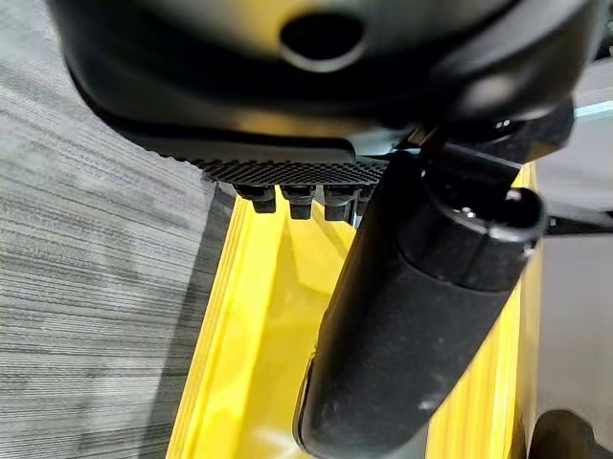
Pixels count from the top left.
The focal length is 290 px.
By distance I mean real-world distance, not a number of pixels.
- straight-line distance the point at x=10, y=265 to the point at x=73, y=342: 0.154 m
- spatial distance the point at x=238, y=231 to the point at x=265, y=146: 0.477 m
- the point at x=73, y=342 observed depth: 0.483 m
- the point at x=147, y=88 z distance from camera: 0.048 m
